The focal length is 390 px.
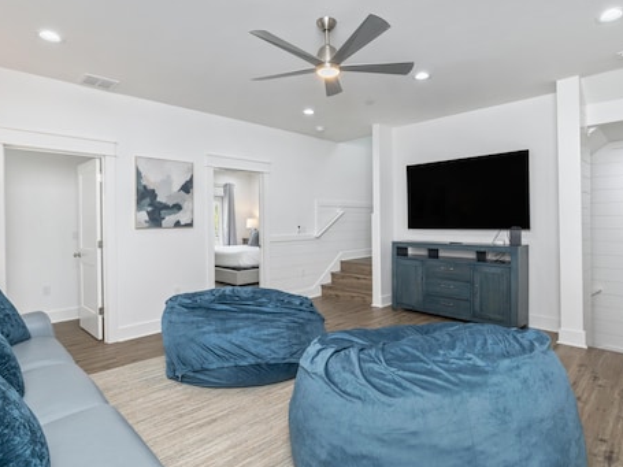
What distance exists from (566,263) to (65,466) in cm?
416

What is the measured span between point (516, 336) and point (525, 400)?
414 mm

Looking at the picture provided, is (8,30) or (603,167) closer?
(8,30)

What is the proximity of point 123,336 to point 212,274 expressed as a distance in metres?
1.25

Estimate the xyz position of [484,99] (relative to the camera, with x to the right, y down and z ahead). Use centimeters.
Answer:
(205, -159, 438)

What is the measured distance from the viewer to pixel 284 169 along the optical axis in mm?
5956

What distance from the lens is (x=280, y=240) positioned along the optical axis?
19.4 ft

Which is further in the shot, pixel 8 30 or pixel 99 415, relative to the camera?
pixel 8 30

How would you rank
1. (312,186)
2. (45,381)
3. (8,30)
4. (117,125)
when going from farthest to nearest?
(312,186) > (117,125) > (8,30) > (45,381)

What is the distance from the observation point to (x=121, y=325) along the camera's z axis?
4.43m

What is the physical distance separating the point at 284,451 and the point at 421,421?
107 centimetres

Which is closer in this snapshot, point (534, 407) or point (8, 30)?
point (534, 407)

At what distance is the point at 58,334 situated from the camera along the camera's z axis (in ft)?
15.3

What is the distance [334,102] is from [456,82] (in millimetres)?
1378

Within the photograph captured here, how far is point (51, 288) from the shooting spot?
5.23 metres

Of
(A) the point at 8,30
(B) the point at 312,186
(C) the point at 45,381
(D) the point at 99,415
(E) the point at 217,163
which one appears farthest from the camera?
(B) the point at 312,186

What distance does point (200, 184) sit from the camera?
198 inches

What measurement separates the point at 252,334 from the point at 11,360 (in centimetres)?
138

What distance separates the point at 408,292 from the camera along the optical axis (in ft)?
17.0

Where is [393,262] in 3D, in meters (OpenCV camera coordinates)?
(1.17, 0.40, 5.36)

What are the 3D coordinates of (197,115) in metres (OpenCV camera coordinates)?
(-1.43, -1.51, 4.97)

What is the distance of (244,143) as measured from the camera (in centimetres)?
544

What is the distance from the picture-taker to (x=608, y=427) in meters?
2.30
